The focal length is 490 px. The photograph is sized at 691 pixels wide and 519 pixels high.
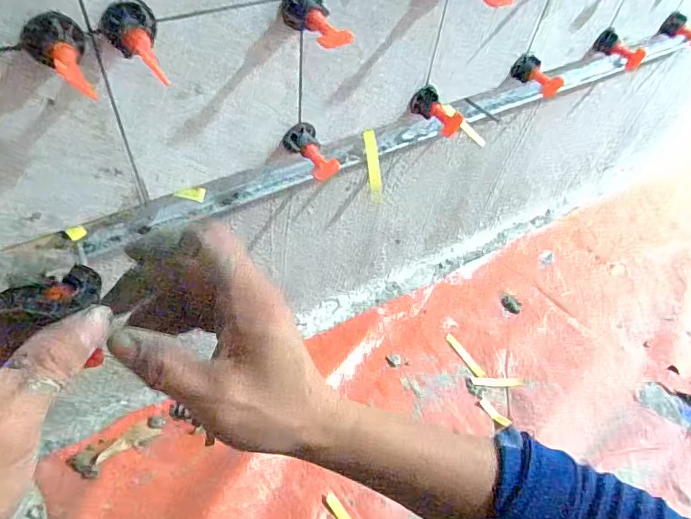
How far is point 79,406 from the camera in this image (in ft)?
2.107

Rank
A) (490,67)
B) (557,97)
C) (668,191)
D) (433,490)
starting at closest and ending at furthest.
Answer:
(433,490) → (490,67) → (557,97) → (668,191)

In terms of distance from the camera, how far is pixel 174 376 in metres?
0.224

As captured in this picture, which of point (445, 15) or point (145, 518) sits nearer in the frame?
point (445, 15)

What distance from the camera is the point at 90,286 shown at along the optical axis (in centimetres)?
21.8

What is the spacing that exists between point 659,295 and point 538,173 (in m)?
0.323

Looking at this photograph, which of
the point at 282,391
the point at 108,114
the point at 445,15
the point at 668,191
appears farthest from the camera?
the point at 668,191

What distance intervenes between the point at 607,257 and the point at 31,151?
0.958 m

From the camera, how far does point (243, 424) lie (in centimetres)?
22.7

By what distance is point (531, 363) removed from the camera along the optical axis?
0.779 meters

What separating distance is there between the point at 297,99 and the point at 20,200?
0.231 meters

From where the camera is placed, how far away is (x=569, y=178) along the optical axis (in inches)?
38.90

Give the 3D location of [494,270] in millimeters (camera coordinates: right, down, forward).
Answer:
(275, 20, 904)

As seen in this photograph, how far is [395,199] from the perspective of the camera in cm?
68.4

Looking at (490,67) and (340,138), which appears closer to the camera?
(340,138)

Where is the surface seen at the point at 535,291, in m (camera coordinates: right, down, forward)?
(0.342, 0.057, 0.884)

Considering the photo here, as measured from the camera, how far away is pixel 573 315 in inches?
33.70

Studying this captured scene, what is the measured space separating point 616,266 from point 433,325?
16.32 inches

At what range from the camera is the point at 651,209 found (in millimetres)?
1033

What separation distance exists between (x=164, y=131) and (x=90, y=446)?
1.537 feet

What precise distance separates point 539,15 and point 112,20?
443 millimetres

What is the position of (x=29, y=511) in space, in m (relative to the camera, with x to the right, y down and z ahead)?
(-0.382, 0.305, 0.593)

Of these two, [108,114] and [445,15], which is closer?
[108,114]
